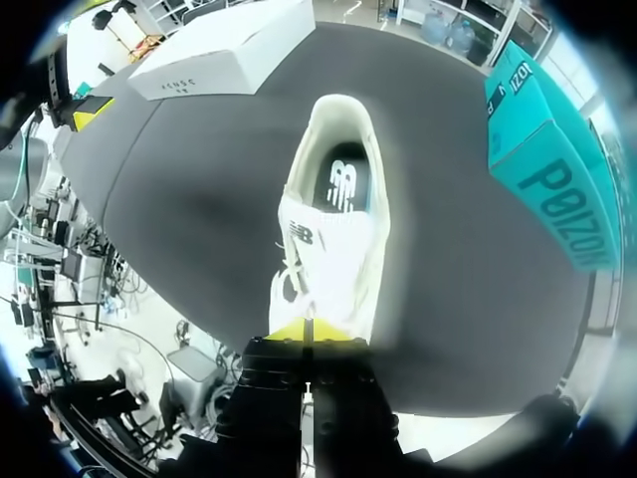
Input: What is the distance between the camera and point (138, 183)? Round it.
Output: The distance from the camera to point (138, 183) is 29 centimeters.
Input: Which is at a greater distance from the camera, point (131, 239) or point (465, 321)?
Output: Checking point (131, 239) against point (465, 321), the farther from the camera turns out to be point (131, 239).
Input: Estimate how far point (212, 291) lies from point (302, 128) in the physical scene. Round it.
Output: The actual distance between point (302, 128) and point (212, 291) is close to 25 centimeters.
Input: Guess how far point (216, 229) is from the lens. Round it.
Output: The depth of point (216, 229) is 25 centimeters.
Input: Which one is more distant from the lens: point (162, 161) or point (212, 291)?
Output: Out of point (162, 161) and point (212, 291), the one further from the camera is point (162, 161).
